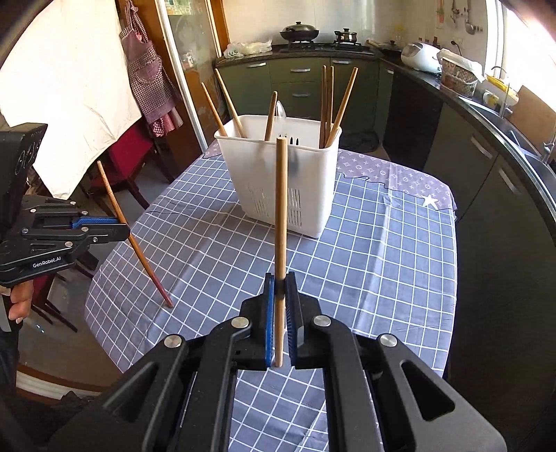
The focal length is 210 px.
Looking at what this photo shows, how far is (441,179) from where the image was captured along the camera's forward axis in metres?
0.758

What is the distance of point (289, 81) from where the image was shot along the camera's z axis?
4.533 feet

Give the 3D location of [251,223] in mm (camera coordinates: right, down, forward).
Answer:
(-41, -10, 349)

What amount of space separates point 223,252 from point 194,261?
5.0 centimetres

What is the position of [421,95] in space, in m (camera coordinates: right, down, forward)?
(0.758, -0.695, 0.756)

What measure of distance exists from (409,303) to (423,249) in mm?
96

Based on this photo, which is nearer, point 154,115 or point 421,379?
point 421,379

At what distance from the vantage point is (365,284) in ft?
0.857

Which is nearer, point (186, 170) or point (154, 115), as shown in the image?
point (186, 170)

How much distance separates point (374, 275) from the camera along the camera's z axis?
26.7 cm

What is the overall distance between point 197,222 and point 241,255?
0.115 meters

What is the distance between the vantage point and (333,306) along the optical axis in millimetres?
252

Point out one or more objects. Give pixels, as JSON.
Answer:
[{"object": "lighter chopstick", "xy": [280, 209]}]

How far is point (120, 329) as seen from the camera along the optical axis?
9.91 inches

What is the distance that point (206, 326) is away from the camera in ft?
0.829

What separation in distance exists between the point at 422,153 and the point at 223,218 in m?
1.112

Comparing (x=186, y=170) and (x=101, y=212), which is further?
(x=101, y=212)

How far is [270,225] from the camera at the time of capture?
341 mm
